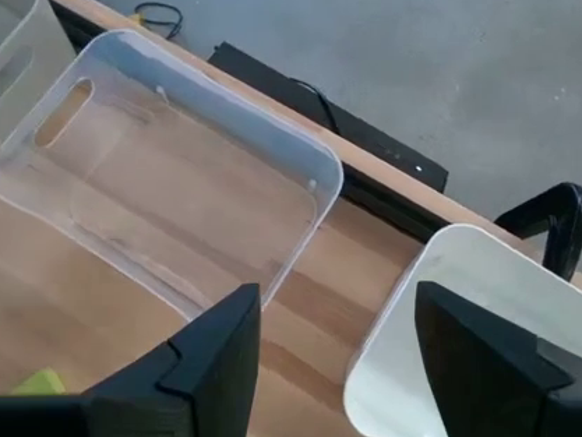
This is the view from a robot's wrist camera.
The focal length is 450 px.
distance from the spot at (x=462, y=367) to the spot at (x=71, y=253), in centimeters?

Just about 34.2 cm.

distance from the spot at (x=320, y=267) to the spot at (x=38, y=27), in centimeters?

Just about 27.1 cm.

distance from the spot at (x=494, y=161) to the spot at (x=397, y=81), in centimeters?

Just about 36.5 cm.

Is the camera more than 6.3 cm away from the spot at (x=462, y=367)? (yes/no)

Yes.

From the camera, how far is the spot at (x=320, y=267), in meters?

The spot at (x=320, y=267) sits about 0.355 m away.

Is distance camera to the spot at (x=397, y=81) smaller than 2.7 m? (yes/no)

Yes.

